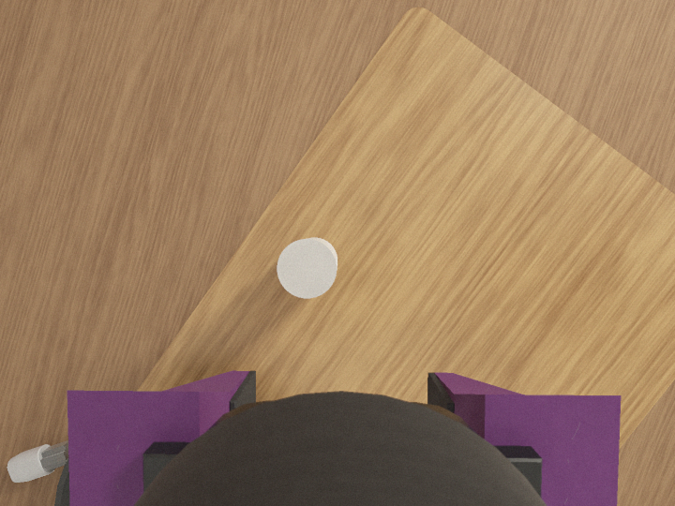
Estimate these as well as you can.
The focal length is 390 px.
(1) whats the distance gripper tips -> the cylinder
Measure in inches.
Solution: 2 inches
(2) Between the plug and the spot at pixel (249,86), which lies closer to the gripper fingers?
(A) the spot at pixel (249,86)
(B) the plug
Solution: A
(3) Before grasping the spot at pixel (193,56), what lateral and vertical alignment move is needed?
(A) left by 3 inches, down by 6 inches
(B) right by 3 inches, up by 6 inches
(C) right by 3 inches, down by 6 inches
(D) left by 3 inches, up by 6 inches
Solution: D
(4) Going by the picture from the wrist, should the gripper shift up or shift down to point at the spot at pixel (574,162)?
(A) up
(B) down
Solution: A
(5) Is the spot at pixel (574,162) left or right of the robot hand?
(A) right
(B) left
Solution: A
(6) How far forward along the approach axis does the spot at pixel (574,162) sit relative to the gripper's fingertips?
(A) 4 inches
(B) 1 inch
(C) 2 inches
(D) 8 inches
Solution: A
